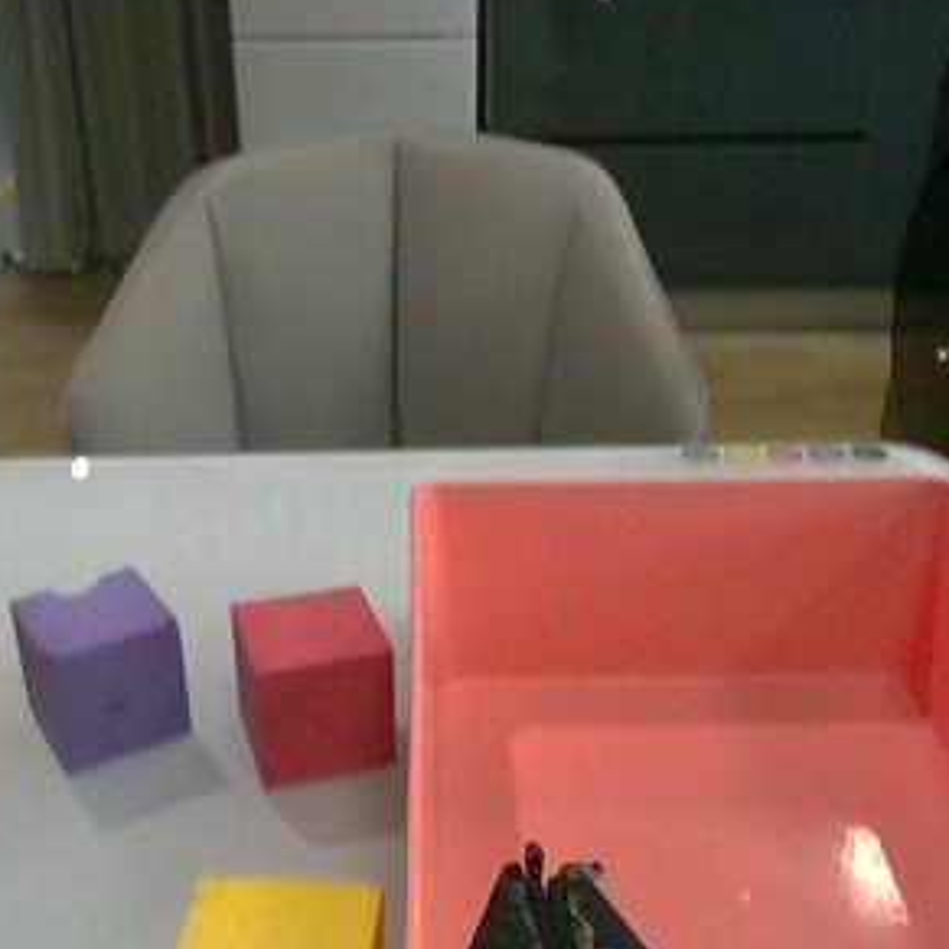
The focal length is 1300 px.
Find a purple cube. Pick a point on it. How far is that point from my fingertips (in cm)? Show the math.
Where the fingertips would meet: at (488, 894), depth ≈ 10.0 cm
Purple cube: at (105, 683), depth ≈ 55.9 cm
Ahead = object depth - fingertip depth = 55.9 - 10.0 = 45.9 cm
Right of the fingertips ≈ -12.8 cm
Down from the fingertips ≈ 1.2 cm
Straight-line distance = √(ahead² + right² + down²) = √(45.9² + (-12.8)² + 1.2²) = 47.7 cm
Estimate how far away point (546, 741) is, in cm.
58.2
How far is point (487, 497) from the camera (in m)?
0.580
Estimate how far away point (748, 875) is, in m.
0.505
